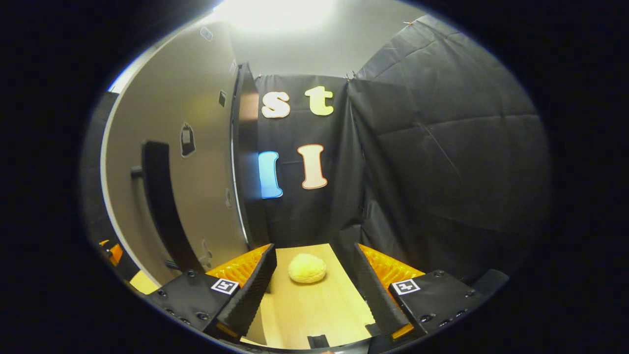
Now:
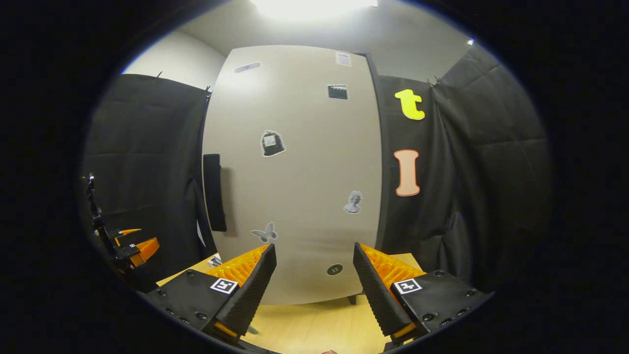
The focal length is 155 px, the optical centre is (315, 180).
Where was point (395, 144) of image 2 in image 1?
[298, 141]
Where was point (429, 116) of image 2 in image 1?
[340, 110]
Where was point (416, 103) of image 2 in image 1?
[326, 99]
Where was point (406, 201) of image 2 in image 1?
[315, 194]
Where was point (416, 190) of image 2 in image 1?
[324, 182]
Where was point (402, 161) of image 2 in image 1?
[306, 155]
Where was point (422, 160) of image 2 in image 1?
[329, 153]
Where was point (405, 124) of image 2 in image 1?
[310, 121]
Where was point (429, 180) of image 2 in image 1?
[338, 172]
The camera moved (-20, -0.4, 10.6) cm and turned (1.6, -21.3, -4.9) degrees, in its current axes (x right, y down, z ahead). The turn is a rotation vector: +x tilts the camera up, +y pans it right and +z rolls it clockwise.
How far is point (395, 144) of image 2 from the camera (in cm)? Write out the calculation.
Match in image 1: (298, 141)
Lens distortion: too large to triangulate
Depth ≈ 79.8 cm
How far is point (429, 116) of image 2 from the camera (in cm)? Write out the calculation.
Match in image 1: (340, 110)
Lens distortion: too large to triangulate
Depth ≈ 74.7 cm
